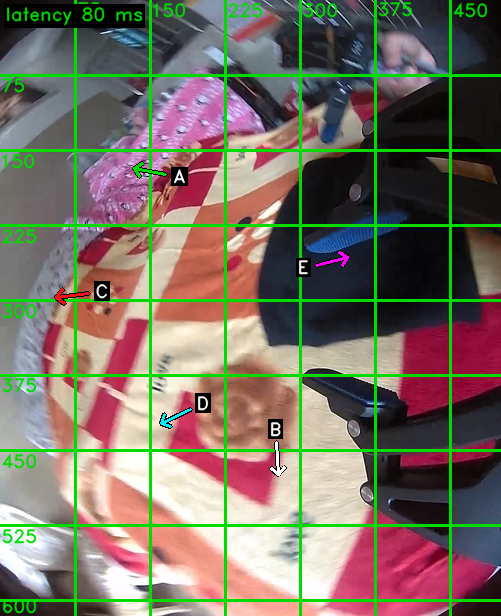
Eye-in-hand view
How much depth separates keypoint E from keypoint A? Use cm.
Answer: 87.5 cm.
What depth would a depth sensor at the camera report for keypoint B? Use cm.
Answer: 16.0 cm.
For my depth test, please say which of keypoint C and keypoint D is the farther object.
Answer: Keypoint C.
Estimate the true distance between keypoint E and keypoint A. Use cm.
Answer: 136.7 cm.
